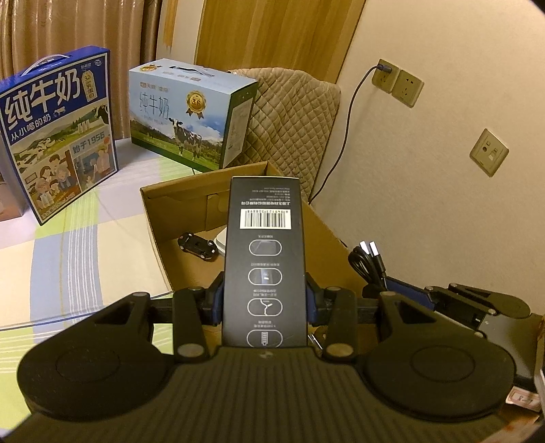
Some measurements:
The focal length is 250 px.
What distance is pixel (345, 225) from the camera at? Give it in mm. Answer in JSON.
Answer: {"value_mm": 926}
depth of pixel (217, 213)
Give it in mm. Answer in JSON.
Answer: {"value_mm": 428}
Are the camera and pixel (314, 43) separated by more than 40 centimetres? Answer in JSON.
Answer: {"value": true}
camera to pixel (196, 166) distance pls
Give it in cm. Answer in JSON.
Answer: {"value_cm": 54.8}
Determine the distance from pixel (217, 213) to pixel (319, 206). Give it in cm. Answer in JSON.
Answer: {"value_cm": 67.6}
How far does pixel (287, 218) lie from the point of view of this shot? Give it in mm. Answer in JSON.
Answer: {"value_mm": 139}
